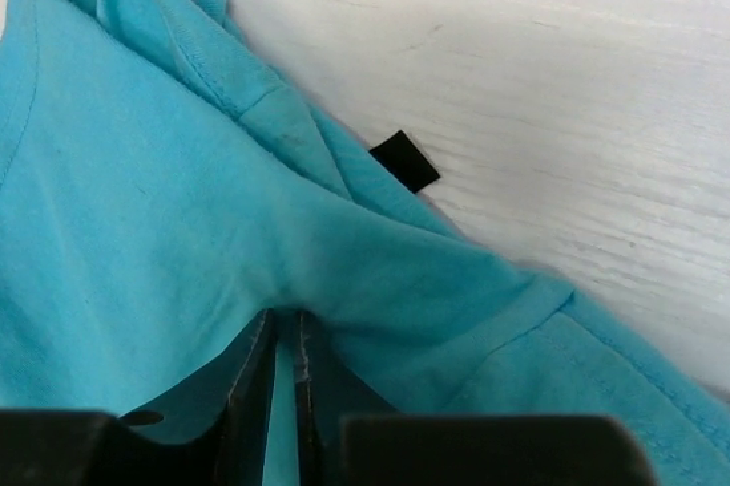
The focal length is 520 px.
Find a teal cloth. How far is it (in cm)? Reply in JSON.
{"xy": [138, 190], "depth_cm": 15.6}
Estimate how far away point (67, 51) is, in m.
0.156
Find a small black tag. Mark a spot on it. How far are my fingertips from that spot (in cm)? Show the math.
Where the fingertips would meet: at (284, 323), depth: about 14.9 cm
Small black tag: at (395, 154), depth: about 13.4 cm
Ahead = object depth - fingertip depth = 13.4 - 14.9 = -1.5 cm
Right of the fingertips: about 2.9 cm
Down from the fingertips: about -4.5 cm
Distance = sqrt(ahead^2 + right^2 + down^2) = sqrt((-1.5)^2 + 2.9^2 + (-4.5)^2) = 5.6 cm
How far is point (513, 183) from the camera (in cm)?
12.6
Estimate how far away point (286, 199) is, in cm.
13.8
